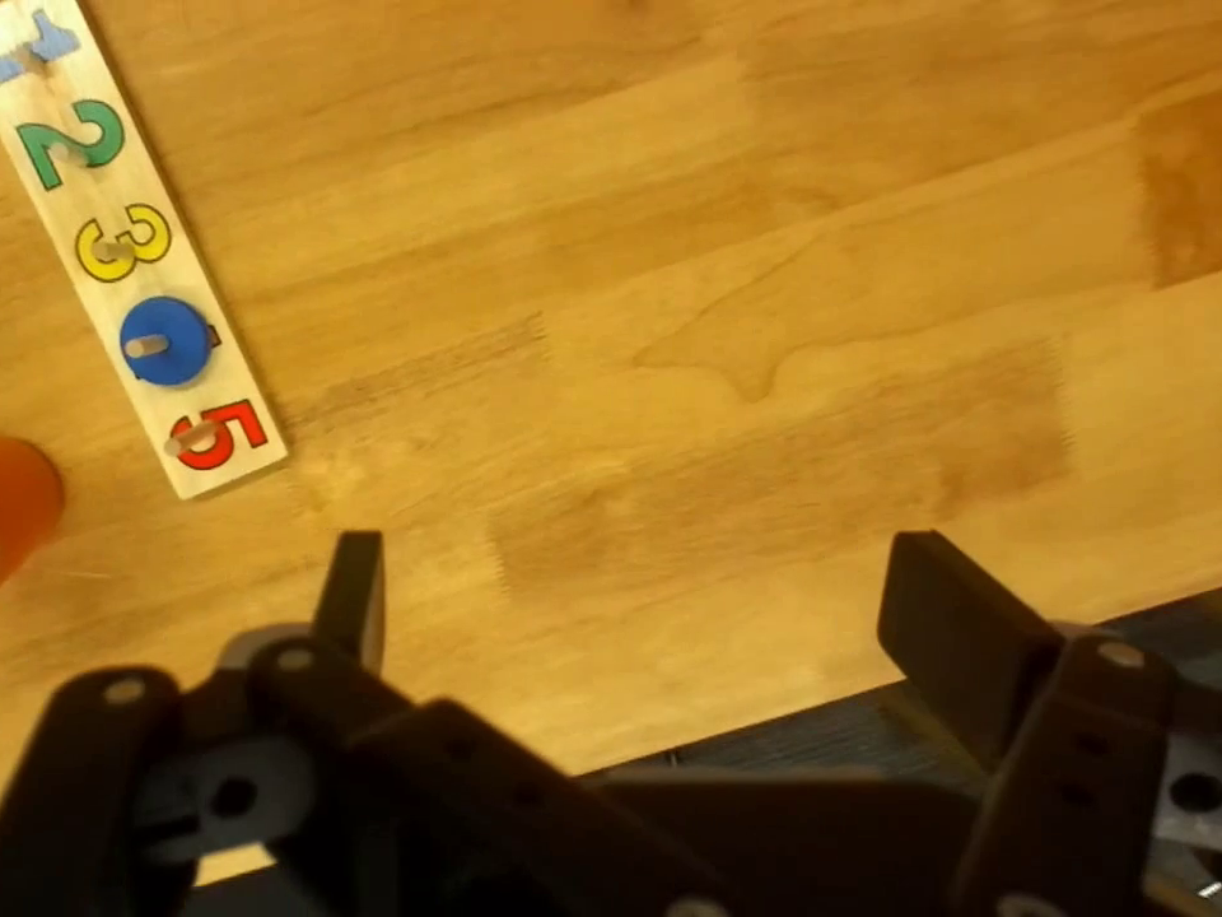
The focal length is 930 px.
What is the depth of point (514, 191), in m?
0.407
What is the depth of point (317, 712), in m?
0.103
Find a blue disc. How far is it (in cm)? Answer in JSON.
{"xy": [162, 316], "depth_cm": 40.3}
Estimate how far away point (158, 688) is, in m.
0.106
